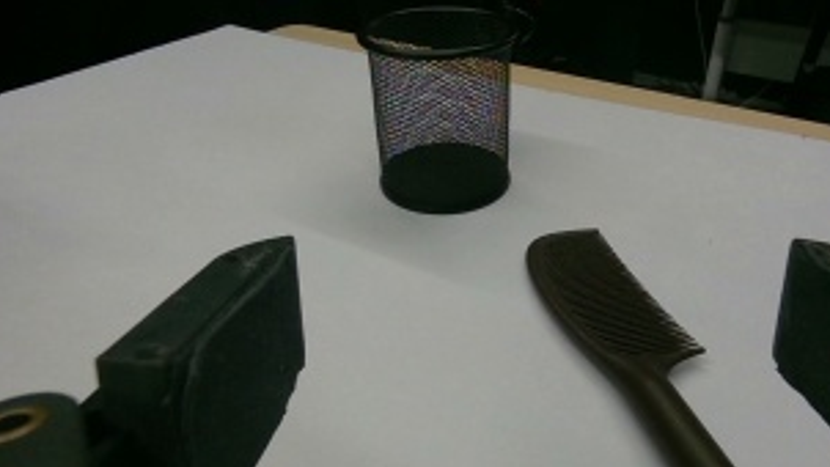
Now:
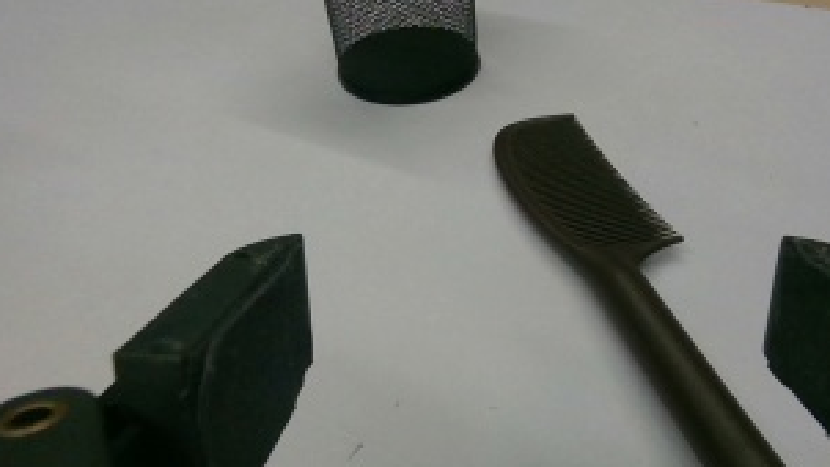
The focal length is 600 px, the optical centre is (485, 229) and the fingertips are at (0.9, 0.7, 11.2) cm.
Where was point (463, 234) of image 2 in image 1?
[500, 339]
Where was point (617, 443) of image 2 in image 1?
out of view
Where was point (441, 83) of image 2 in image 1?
[475, 196]
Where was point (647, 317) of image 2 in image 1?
[677, 425]
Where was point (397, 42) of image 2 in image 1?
[436, 156]
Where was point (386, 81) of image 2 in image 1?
[425, 191]
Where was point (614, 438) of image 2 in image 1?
out of view
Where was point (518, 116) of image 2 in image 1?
[548, 229]
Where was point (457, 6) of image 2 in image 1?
[493, 127]
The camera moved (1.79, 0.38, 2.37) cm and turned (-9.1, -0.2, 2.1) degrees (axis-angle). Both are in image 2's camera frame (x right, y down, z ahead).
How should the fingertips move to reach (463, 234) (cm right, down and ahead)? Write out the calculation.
Match in image 1: (500, 339)
Lens distortion: small
Without the rotation = (500, 339) rotated by (9.1, 0.2, -2.1) degrees = (504, 242)
Shift in x = 504 - 463 = 41 px
Pixels from centre = 504 - 485 = 19 px
Depth = (focal length * move right - pixels from centre * move ahead) / shift = (600 * 1.79 - 19 * 2.37) / 41 = (1074 - 45.03) / 41 = 1028.97 / 41 = 25.1 cm
Right of the camera = (x - centre x) * depth / focal length = (463 - 485) * 25.1 / 600 = -0.9 cm
Down from the camera = (y - centre y) * depth / focal length = (234 - 229) * 25.1 / 600 = 0.2 cm
From the fingertips = (right, down, depth) - fingertips = (-0.9, 0.2, 25.1) - (0.9, 0.7, 11.2) = (-1.8, -0.5, 13.9) cm
Would the fingertips close on that exact spot? no
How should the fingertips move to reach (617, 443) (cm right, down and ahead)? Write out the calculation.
Match in image 1: out of view, so can't triangulate
Estimated depth ≈ 18.3 cm
Right of the camera = (x - centre x) * depth / focal length = (617 - 485) * 18.3 / 600 = 4.0 cm
Down from the camera = (y - centre y) * depth / focal length = (443 - 229) * 18.3 / 600 = 6.5 cm
From the fingertips = (right, down, depth) - fingertips = (4.0, 6.5, 18.3) - (0.9, 0.7, 11.2) = (3.1, 5.8, 7.1) cm
Would the fingertips close on that exact spot? no
